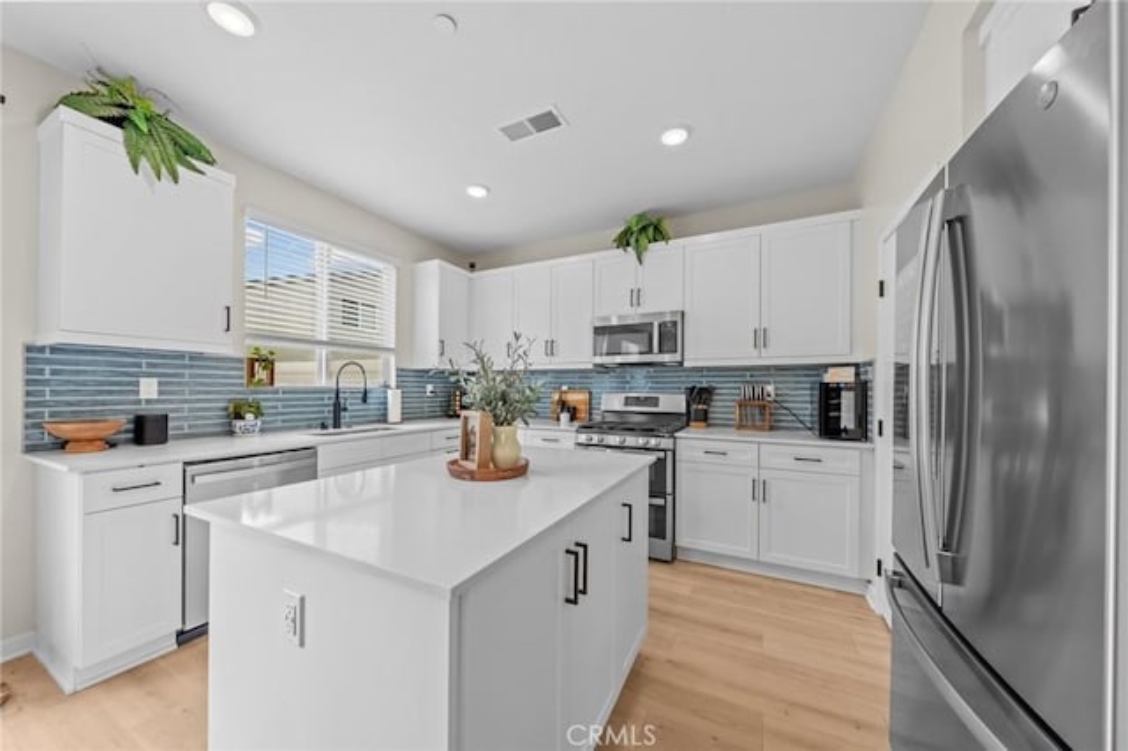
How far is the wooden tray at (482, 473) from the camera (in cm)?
159.7
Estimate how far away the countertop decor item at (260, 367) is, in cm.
301.2
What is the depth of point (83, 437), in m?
2.082
